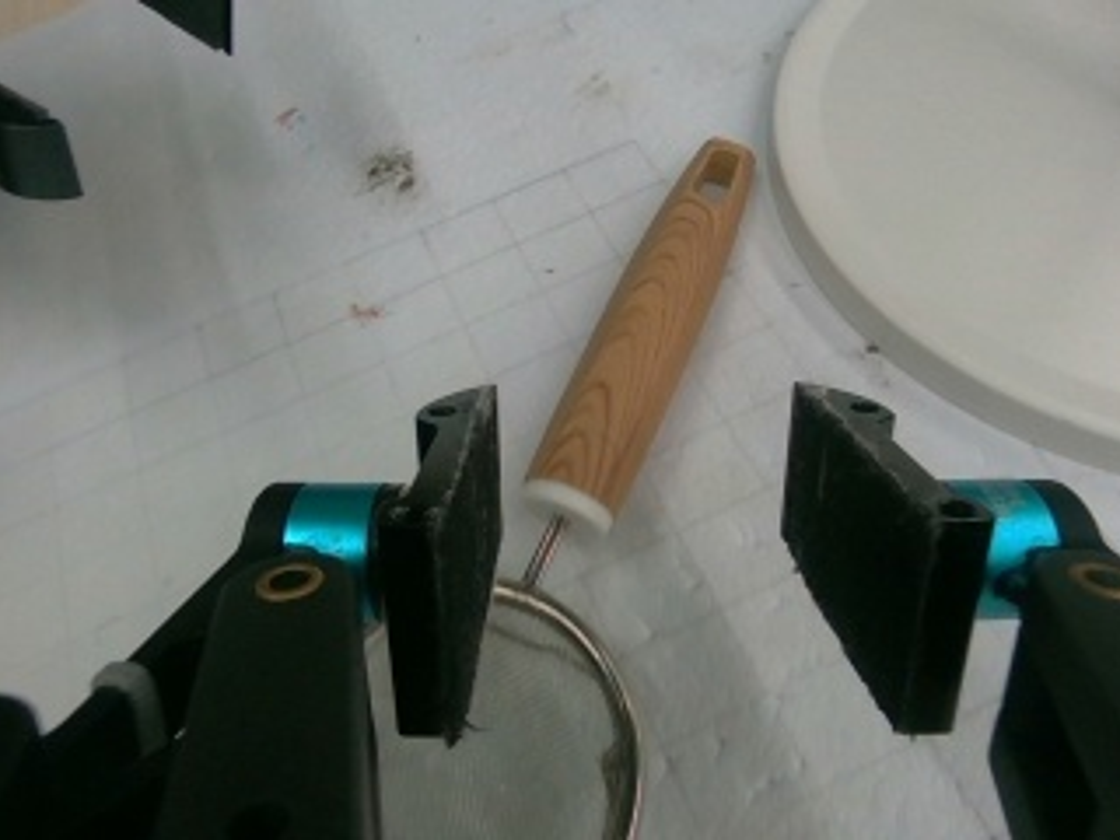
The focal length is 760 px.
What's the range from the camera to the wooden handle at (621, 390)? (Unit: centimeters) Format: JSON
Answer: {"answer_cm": 17}
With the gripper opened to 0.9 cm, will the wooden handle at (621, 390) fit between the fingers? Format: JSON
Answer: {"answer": false}
